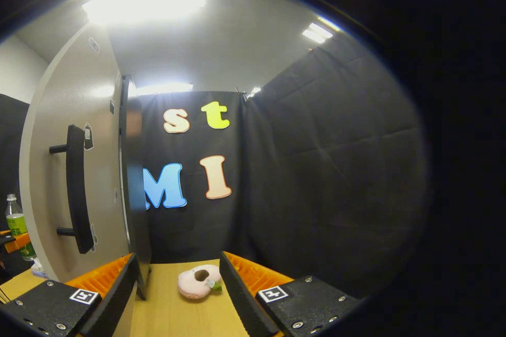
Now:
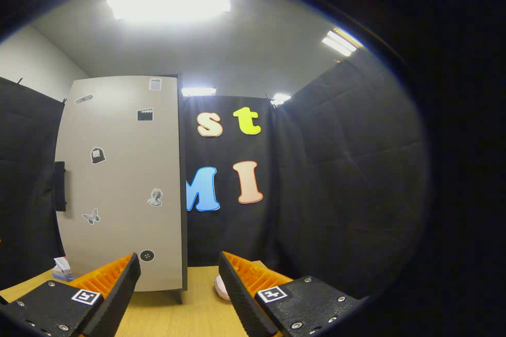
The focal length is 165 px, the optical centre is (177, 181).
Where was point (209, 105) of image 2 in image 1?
[177, 101]
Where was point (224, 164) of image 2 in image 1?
[190, 159]
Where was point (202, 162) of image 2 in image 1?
[167, 159]
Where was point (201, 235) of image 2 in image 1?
[167, 232]
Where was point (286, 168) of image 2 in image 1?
[255, 161]
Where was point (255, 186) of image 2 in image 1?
[223, 181]
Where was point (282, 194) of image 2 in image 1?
[252, 189]
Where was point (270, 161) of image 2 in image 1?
[239, 154]
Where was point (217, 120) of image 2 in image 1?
[184, 116]
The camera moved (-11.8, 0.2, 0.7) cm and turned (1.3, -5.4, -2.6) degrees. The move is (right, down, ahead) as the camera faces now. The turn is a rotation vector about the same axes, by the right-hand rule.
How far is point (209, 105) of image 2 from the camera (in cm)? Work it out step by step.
Match in image 1: (177, 101)
Lens distortion: too large to triangulate
Estimated depth ~ 116.9 cm
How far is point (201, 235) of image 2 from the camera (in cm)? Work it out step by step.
Match in image 1: (167, 232)
Lens distortion: too large to triangulate
Estimated depth ~ 97.1 cm
